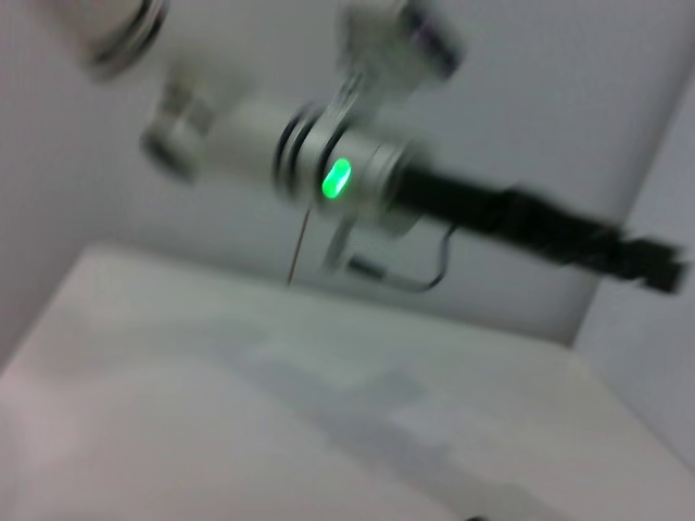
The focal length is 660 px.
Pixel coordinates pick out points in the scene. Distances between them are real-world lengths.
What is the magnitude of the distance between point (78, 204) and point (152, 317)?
0.542ft

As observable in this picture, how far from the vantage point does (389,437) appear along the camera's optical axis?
1.769 feet

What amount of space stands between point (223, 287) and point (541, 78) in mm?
416

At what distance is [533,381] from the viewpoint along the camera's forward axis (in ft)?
2.35

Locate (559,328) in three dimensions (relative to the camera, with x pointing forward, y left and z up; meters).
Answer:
(0.829, -0.257, -0.082)

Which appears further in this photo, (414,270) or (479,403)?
(414,270)

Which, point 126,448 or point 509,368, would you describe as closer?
point 126,448

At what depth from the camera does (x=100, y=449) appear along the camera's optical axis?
0.44 m

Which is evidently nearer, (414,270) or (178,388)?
(178,388)

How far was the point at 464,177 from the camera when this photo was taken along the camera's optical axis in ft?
2.44

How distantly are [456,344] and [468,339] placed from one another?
0.096 ft

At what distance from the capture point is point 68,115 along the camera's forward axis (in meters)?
0.67

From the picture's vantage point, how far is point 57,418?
0.46 m

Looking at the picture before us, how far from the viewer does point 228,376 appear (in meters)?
0.57

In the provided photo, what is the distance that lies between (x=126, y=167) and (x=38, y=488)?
0.39m

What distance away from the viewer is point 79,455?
0.43m

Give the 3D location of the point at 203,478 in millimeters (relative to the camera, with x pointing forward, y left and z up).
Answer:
(438, 100, -143)

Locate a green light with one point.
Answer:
(338,176)
